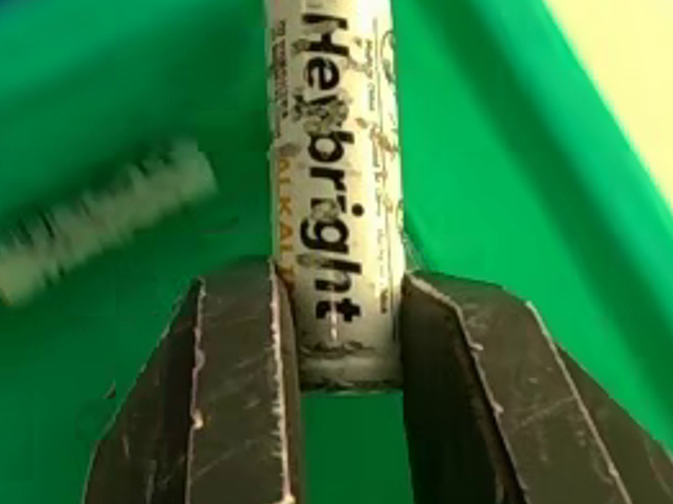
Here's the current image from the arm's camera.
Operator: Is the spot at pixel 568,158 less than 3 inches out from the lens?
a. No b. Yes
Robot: a
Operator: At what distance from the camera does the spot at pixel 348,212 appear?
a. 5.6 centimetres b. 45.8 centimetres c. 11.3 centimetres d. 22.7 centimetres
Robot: c
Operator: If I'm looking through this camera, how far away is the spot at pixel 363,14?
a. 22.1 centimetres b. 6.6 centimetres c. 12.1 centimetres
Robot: c
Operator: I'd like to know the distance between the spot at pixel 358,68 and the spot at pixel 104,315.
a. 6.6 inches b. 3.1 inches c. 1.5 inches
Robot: b
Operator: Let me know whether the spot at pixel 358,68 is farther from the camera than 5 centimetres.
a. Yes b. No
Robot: a
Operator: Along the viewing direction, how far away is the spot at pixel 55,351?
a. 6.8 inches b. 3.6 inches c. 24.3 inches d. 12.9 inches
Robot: a
